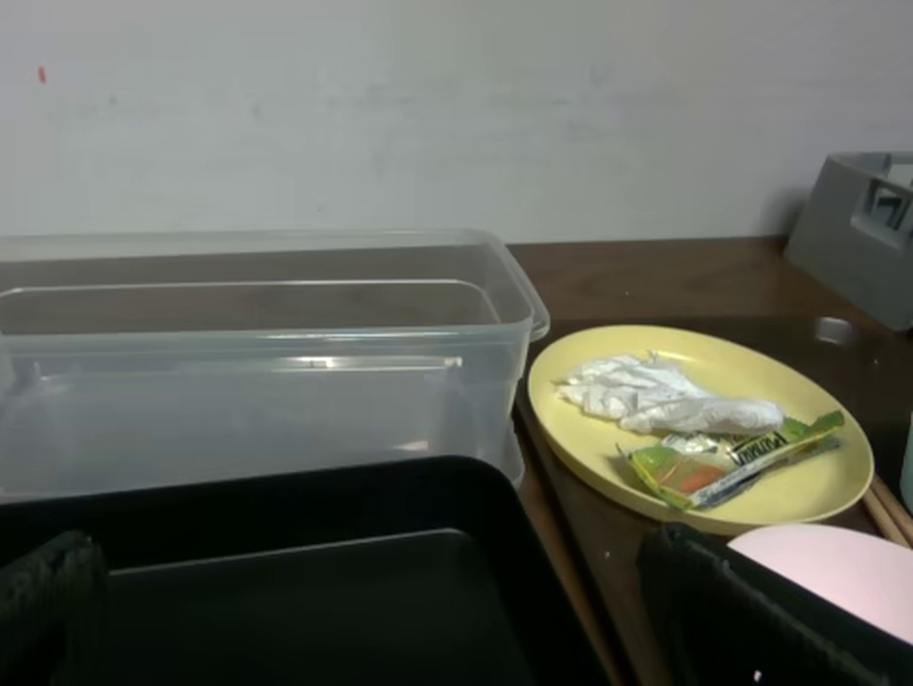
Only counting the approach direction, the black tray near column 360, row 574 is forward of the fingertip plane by 14.0 centimetres.
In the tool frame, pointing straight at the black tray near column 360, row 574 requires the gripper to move down.
